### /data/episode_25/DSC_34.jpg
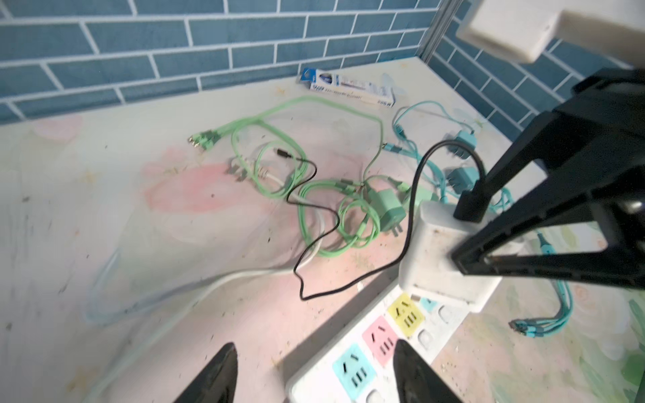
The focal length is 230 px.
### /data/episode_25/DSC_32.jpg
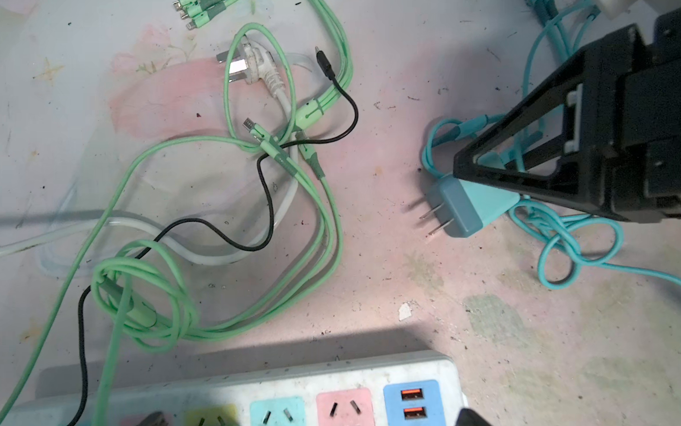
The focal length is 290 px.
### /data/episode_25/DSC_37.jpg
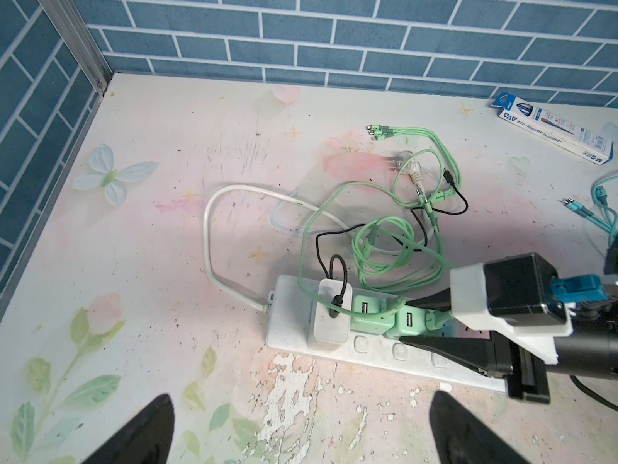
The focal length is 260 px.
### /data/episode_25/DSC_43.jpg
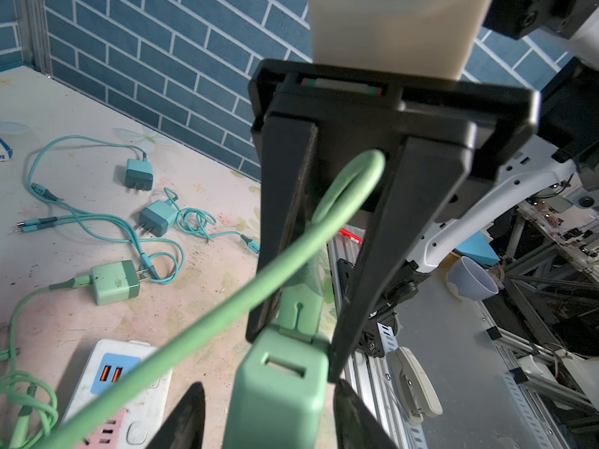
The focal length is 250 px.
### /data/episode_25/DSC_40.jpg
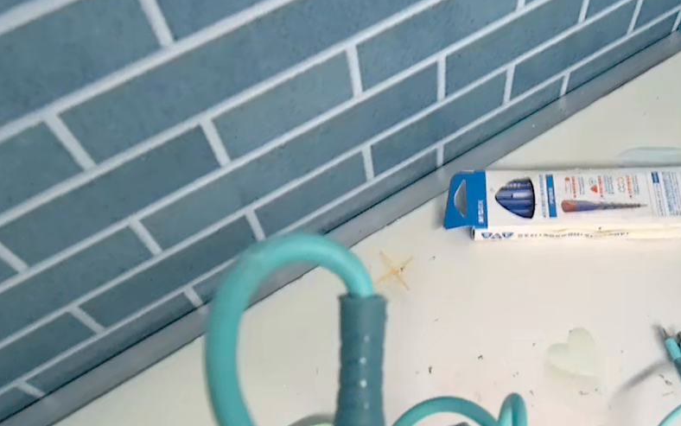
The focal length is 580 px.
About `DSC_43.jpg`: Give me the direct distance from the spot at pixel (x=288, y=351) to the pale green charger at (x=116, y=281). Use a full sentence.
The spot at pixel (x=288, y=351) and the pale green charger at (x=116, y=281) sit about 0.286 m from each other.
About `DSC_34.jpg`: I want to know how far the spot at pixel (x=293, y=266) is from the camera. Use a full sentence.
The camera is separated from the spot at pixel (x=293, y=266) by 0.288 m.
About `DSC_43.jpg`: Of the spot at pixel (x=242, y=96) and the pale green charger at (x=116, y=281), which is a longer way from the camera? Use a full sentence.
Looking at the spot at pixel (x=242, y=96) and the pale green charger at (x=116, y=281), the one further back is the spot at pixel (x=242, y=96).
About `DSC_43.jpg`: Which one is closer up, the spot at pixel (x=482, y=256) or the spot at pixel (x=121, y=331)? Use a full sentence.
Checking the spot at pixel (x=482, y=256) against the spot at pixel (x=121, y=331), the one with less depth is the spot at pixel (x=121, y=331).
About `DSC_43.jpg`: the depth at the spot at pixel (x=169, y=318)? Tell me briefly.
The depth of the spot at pixel (x=169, y=318) is 0.300 m.
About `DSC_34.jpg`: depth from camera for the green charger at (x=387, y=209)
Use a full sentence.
By my estimate, the green charger at (x=387, y=209) is 0.312 m from the camera.
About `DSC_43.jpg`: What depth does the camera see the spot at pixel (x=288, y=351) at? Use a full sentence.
Looking through the camera, the spot at pixel (x=288, y=351) is about 0.078 m away.
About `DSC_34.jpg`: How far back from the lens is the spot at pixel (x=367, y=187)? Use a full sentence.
The camera is separated from the spot at pixel (x=367, y=187) by 0.367 m.
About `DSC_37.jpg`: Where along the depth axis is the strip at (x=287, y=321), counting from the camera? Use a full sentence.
By my estimate, the strip at (x=287, y=321) is 0.282 m from the camera.
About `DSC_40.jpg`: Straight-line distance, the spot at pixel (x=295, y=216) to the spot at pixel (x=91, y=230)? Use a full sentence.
A straight line from the spot at pixel (x=295, y=216) to the spot at pixel (x=91, y=230) would be 0.137 m long.
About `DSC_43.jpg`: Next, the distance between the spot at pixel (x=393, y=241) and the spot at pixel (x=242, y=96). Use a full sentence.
The distance of the spot at pixel (x=393, y=241) from the spot at pixel (x=242, y=96) is about 0.582 m.
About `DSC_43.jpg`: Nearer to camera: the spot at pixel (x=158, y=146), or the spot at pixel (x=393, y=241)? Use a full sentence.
Between the spot at pixel (x=158, y=146) and the spot at pixel (x=393, y=241), the one closer to the camera is the spot at pixel (x=393, y=241).
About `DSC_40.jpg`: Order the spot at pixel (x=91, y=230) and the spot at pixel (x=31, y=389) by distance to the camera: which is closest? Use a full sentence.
Between the spot at pixel (x=91, y=230) and the spot at pixel (x=31, y=389), the one more in the foreground is the spot at pixel (x=91, y=230).
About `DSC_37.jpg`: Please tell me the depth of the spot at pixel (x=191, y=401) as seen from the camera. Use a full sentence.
The z-distance from the camera to the spot at pixel (x=191, y=401) is 0.261 m.
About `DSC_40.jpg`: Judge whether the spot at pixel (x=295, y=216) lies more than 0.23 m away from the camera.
yep
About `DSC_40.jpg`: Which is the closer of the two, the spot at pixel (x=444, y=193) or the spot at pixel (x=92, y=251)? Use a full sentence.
Of the spot at pixel (x=444, y=193) and the spot at pixel (x=92, y=251), the camera is closer to the spot at pixel (x=92, y=251).
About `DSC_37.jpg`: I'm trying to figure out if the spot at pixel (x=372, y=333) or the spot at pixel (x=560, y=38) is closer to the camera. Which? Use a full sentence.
Of the spot at pixel (x=372, y=333) and the spot at pixel (x=560, y=38), the lower depth value goes to the spot at pixel (x=372, y=333).
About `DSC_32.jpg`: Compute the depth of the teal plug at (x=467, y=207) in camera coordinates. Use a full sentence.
From the lens, the teal plug at (x=467, y=207) is about 0.210 m away.
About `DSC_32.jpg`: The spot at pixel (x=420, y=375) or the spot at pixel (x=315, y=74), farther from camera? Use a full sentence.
Between the spot at pixel (x=420, y=375) and the spot at pixel (x=315, y=74), the one lying at greater depth is the spot at pixel (x=315, y=74).
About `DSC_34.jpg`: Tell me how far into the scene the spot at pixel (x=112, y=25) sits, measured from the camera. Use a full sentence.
The camera sees the spot at pixel (x=112, y=25) at a depth of 0.307 m.
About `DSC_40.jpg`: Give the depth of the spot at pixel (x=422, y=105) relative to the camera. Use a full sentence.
From the lens, the spot at pixel (x=422, y=105) is about 0.421 m away.
